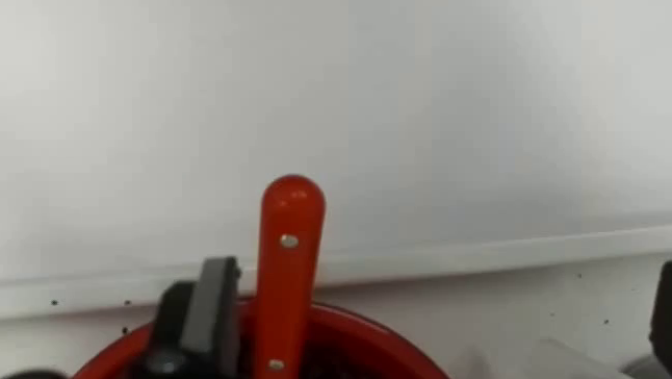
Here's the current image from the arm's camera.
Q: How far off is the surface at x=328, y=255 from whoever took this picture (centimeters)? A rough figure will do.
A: 28 cm
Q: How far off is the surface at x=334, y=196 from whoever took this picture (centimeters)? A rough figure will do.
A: 30 cm
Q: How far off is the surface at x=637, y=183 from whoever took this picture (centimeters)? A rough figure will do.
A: 31 cm
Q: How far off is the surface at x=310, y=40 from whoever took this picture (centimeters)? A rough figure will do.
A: 29 cm
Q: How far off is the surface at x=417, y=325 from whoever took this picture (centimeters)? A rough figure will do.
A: 30 cm
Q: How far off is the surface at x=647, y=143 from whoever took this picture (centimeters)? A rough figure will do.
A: 31 cm
